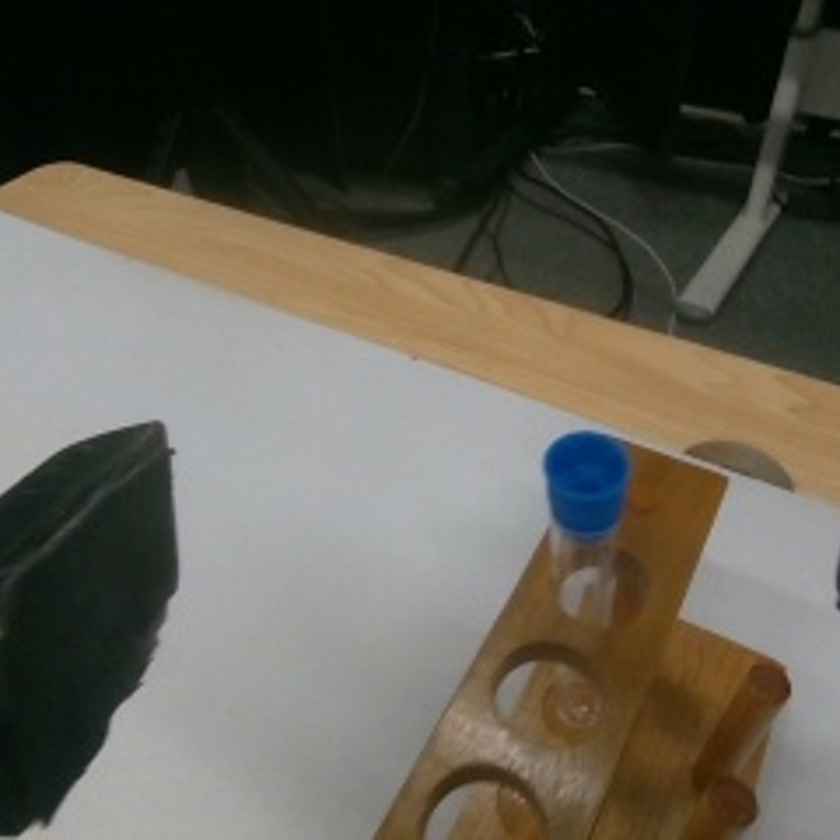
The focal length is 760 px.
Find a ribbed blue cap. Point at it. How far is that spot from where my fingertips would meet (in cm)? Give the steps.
Where the fingertips would meet: pixel (489, 463), depth ≈ 11.2 cm
Ribbed blue cap: pixel (586, 463), depth ≈ 14.7 cm
Forward = object depth - fingertip depth = 14.7 - 11.2 = 3.5 cm
Right of the fingertips ≈ 2.1 cm
Down from the fingertips ≈ 0.2 cm
Distance = √(forward² + right² + down²) = √(3.5² + 2.1² + 0.2²) = 4.1 cm
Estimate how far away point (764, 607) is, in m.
0.261
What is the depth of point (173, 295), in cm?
41.7
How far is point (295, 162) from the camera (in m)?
1.586
